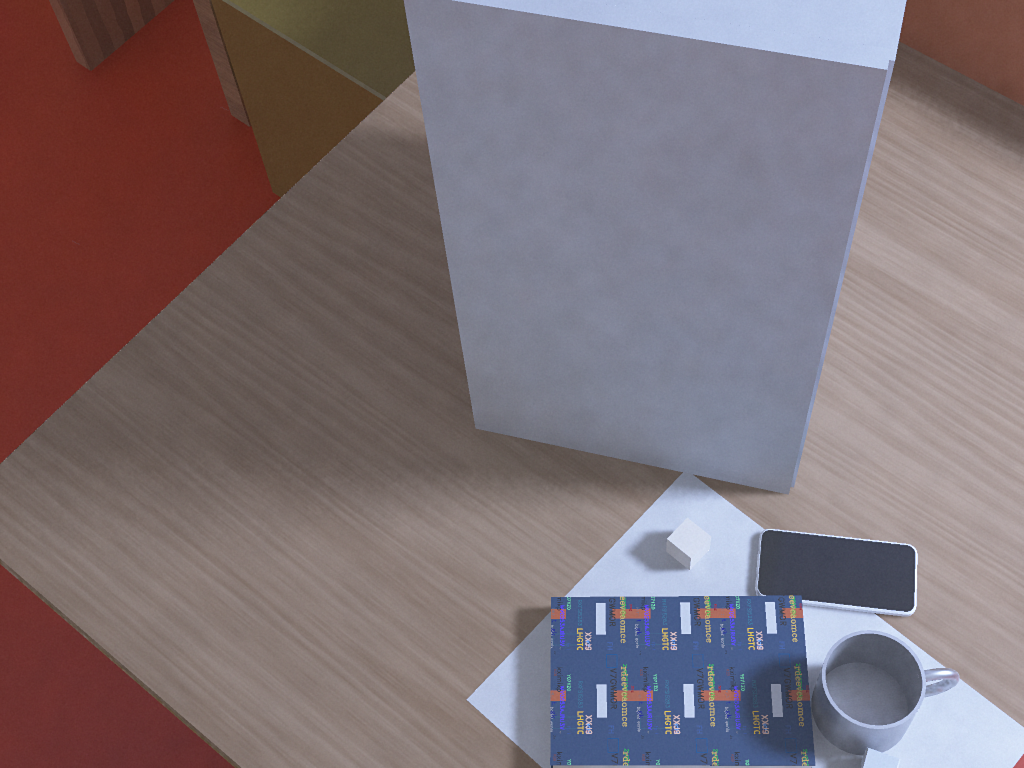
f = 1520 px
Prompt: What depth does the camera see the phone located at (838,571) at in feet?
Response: About 4.6 feet

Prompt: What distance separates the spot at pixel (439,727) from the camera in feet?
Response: About 4.5 feet

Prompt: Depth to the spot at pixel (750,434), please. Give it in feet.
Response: About 4.5 feet

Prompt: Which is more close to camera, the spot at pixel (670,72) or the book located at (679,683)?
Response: The spot at pixel (670,72)

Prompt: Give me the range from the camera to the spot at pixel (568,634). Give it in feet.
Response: About 4.5 feet

